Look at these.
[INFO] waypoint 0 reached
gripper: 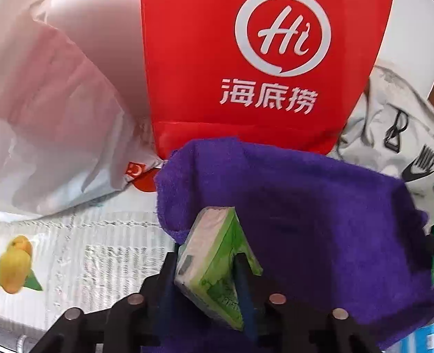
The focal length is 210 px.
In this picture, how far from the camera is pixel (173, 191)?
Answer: 16 cm
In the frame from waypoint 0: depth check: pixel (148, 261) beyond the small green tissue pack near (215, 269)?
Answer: yes
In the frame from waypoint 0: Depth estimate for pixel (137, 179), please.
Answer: 22 cm
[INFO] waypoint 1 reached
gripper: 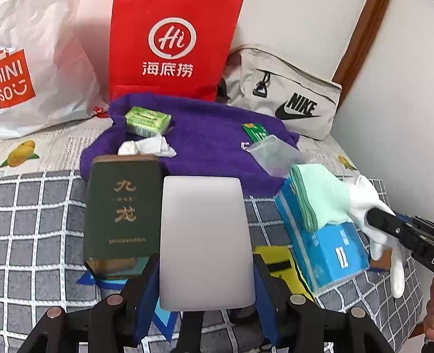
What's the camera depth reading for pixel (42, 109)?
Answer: 25 cm
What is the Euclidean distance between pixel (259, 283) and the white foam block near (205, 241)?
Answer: 4 cm
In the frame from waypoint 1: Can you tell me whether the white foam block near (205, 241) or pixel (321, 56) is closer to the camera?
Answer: the white foam block near (205, 241)
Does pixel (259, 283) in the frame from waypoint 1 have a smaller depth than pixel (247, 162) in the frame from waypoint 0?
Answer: yes
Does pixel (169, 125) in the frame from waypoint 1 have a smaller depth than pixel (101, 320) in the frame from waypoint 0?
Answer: no
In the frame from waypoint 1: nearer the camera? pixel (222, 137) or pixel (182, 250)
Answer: pixel (182, 250)
